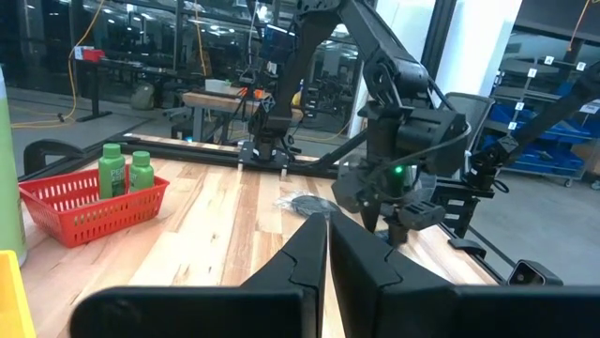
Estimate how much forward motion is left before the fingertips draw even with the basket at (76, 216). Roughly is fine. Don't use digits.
nine inches
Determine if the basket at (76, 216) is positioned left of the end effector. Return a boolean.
true
